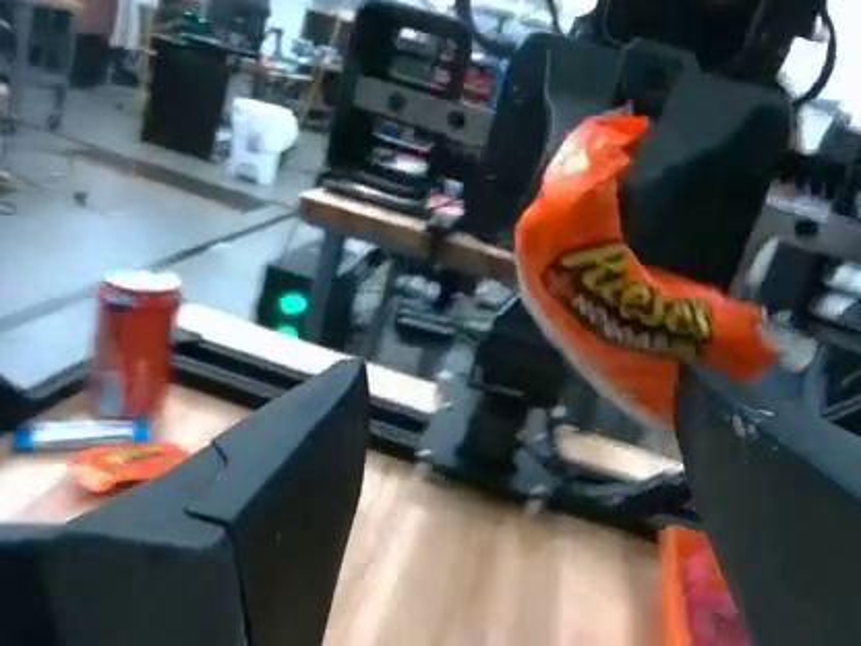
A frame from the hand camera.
how far forward must the claw go to be level with the orange candy packet located at x=632, y=317 Answer: 0.7 cm
Up or down, in the image from the gripper's camera, to point the fingers at the orange candy packet located at x=632, y=317? Answer: up
Which direction, left or right, aligns the end effector with the orange candy packet located at x=632, y=317? Answer: right
